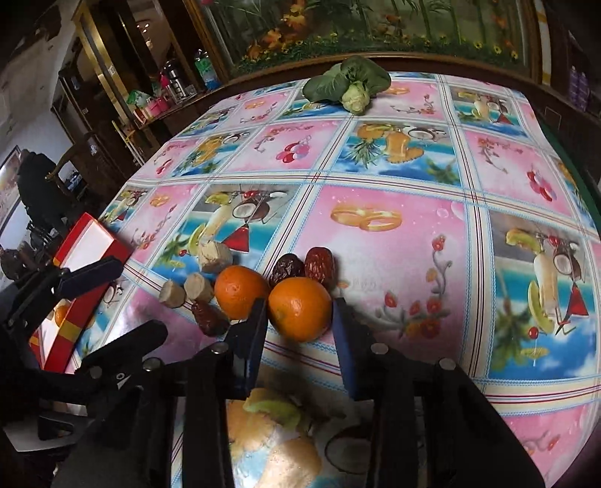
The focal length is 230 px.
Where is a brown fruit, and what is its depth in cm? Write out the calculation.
Pixel: (320, 266)
Edge pixels: (304, 268), (335, 268)
Apparent size = 335 − 304 = 31 px
True size ≈ 1.8 cm
Depth = focal length × true size / apparent size = 230 × 1.8 / 31 = 13.4 cm
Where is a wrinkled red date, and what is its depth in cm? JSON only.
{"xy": [207, 317], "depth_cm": 13.5}
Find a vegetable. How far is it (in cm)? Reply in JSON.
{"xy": [353, 80], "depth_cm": 26.3}
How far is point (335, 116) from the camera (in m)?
0.290
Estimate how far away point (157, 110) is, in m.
1.345
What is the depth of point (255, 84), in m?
1.066
